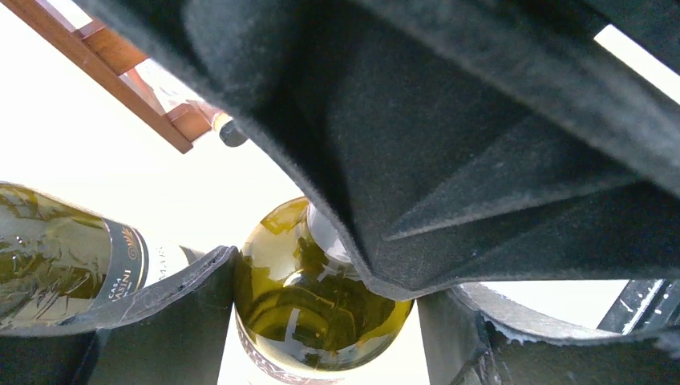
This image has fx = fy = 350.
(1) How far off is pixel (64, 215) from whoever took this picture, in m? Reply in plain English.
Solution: 0.176 m from the camera.
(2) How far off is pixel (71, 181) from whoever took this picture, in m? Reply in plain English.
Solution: 0.389 m from the camera.
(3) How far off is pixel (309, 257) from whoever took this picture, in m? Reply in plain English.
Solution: 0.117 m from the camera.
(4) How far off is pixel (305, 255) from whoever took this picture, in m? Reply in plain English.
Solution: 0.118 m from the camera.
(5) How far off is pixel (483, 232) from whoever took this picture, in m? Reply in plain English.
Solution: 0.064 m from the camera.
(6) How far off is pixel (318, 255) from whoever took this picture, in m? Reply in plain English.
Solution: 0.116 m from the camera.
